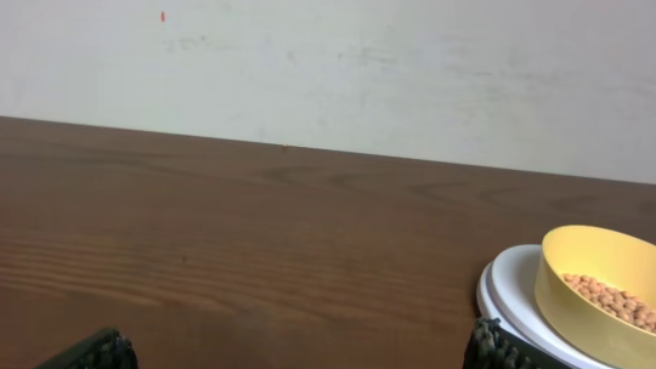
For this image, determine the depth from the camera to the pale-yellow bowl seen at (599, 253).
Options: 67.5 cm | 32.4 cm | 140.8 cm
32.4 cm
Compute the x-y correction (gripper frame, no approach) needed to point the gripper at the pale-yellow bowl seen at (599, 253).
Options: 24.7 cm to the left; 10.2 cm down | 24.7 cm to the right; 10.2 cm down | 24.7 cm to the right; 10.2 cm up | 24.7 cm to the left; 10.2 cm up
24.7 cm to the right; 10.2 cm down
